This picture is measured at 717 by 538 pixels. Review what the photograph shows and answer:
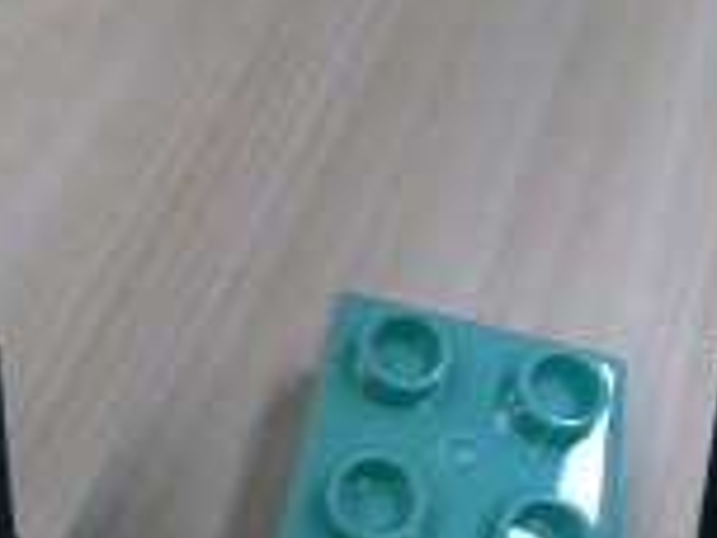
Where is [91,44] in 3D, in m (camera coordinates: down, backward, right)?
(-0.032, -0.149, -0.039)

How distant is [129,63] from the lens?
0.485 feet

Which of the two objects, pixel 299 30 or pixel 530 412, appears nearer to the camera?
pixel 530 412

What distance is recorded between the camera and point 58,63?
14.6cm

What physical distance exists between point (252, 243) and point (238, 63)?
31mm

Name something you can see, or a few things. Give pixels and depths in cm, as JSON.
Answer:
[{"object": "teal block", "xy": [459, 493], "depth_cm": 10.0}]

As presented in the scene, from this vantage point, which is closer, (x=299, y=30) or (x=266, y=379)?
(x=266, y=379)

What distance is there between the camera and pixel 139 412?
0.390 feet

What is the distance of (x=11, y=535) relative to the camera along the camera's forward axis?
9.3 cm

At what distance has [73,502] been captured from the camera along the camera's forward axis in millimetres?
112

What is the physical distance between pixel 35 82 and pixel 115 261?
32mm

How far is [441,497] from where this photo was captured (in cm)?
9.9

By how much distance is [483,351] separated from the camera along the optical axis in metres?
0.108

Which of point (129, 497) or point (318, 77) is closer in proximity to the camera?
point (129, 497)

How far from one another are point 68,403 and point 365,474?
40 millimetres

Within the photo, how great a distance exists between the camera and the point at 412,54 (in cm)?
15.8

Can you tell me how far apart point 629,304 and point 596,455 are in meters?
0.039

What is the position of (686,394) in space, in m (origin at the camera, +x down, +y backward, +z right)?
(0.016, -0.133, 0.041)
